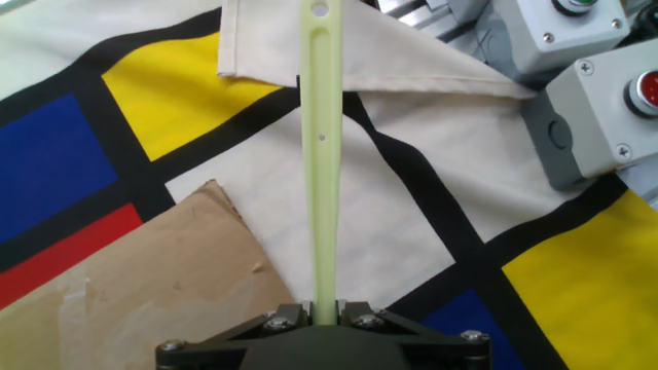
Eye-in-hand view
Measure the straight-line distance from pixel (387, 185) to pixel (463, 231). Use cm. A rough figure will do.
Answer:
7
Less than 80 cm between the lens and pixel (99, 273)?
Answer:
yep
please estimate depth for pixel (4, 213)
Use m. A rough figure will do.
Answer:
0.33
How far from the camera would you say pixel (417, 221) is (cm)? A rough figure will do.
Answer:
34
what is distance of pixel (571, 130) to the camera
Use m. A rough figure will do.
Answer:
0.31
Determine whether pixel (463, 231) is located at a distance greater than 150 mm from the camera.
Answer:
yep
